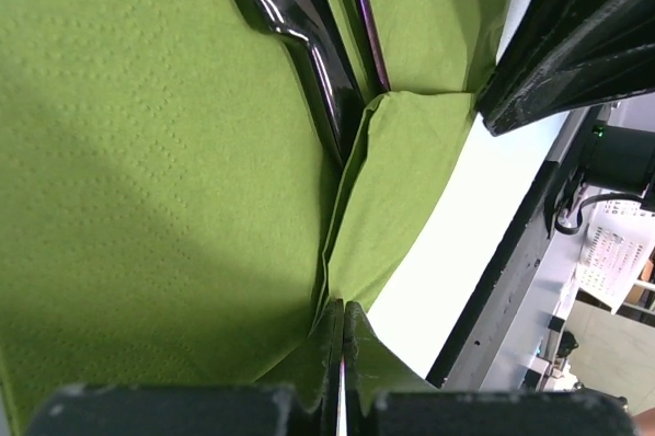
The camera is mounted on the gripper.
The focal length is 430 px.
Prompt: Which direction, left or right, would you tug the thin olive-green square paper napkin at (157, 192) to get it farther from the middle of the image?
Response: Left

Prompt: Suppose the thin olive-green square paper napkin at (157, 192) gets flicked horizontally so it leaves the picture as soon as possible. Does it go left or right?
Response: Left

